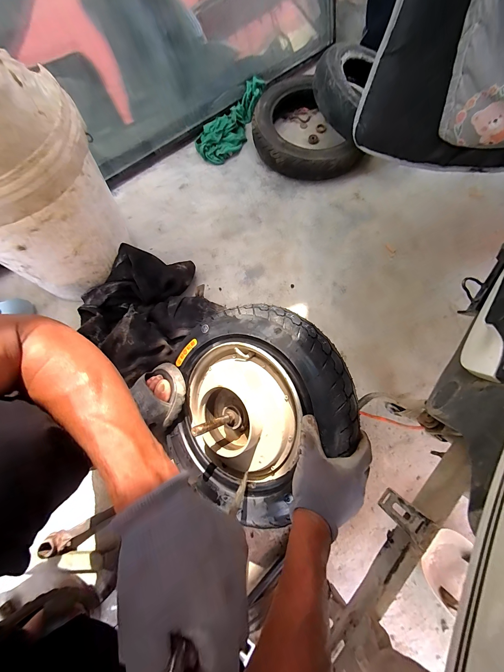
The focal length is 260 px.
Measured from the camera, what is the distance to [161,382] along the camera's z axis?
509 millimetres

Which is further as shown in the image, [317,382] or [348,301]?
[348,301]

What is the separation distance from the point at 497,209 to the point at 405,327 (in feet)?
1.650

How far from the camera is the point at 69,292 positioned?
2.043ft

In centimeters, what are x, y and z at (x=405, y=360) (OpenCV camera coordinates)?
(38.2, 6.0, 63.9)

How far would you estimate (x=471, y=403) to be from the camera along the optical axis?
293mm

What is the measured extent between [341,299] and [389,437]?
354 millimetres

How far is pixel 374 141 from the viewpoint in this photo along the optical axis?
556 mm

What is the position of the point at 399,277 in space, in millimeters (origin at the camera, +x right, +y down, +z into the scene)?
(402, -160, 698)

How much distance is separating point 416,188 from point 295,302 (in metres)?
0.540

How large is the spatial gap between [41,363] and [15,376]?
2.3 centimetres

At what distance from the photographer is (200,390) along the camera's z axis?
1.742 feet

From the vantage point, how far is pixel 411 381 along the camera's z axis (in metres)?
0.617

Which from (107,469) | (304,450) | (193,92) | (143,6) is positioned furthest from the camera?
(193,92)

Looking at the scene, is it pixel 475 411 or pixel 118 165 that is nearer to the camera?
pixel 475 411

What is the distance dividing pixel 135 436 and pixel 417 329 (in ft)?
2.265

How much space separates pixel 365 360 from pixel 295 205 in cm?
49.6

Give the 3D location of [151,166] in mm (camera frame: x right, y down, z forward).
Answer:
(-320, -539, 812)

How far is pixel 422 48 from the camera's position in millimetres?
436

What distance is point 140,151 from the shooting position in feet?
2.540

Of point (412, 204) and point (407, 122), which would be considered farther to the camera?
point (412, 204)

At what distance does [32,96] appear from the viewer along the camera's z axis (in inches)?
18.70

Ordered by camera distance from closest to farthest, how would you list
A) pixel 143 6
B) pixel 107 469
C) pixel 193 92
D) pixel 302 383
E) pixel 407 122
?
pixel 107 469 < pixel 302 383 < pixel 407 122 < pixel 143 6 < pixel 193 92
